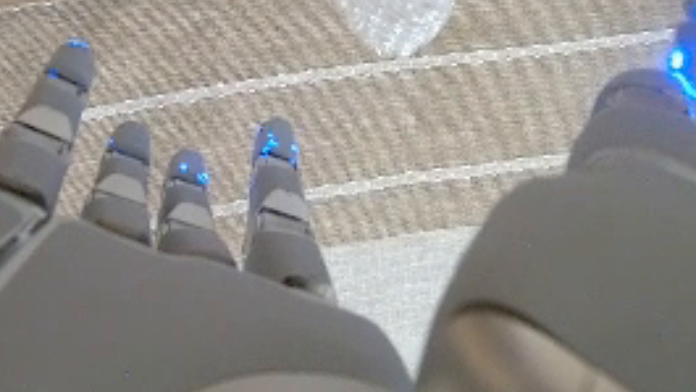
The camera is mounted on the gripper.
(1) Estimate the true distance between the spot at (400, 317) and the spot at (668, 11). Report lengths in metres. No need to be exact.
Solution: 0.42 metres
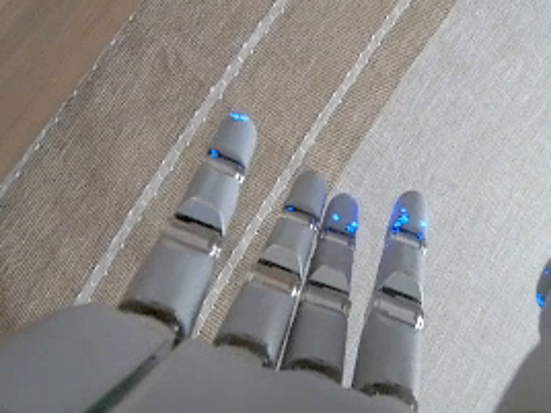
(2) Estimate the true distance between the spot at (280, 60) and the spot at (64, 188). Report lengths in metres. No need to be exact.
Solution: 0.26 metres
